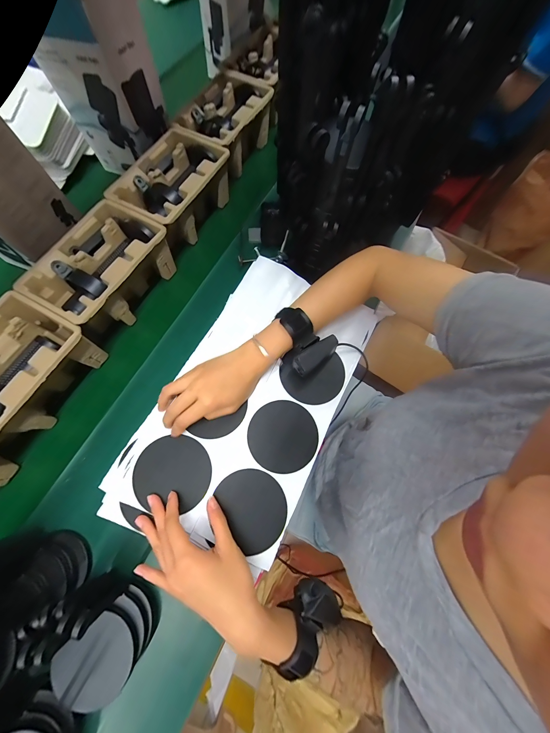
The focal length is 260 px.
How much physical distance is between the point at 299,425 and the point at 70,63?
739 mm

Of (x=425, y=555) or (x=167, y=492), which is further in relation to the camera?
(x=167, y=492)

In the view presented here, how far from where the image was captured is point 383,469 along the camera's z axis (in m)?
0.282

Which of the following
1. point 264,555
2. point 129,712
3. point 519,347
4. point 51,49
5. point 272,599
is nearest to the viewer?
point 519,347

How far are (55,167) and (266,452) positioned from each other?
0.780 m

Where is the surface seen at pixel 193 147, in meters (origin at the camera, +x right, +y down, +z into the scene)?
(-0.169, -0.454, 0.539)

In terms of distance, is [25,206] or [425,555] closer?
[425,555]

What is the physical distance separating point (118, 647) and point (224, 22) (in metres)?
1.237

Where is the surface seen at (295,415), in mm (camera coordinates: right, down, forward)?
(29, 70, 366)

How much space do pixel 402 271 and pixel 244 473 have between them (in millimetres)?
332

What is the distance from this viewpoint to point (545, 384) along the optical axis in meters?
0.186

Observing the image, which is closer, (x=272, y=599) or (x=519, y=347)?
(x=519, y=347)

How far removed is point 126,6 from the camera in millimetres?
429

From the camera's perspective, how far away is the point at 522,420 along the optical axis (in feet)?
0.622

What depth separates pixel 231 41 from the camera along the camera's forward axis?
0.653 metres

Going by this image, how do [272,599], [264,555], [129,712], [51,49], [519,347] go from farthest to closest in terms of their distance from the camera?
[272,599]
[51,49]
[129,712]
[264,555]
[519,347]

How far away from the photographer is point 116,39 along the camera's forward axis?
43.4 centimetres

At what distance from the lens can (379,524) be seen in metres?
0.259

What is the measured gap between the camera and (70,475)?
0.417 metres

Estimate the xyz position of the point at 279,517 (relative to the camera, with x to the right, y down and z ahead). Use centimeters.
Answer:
(0.6, 19.0, 32.6)

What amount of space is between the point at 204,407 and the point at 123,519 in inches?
6.55

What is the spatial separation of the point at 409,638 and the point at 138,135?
34.45 inches

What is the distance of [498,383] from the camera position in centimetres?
21.0
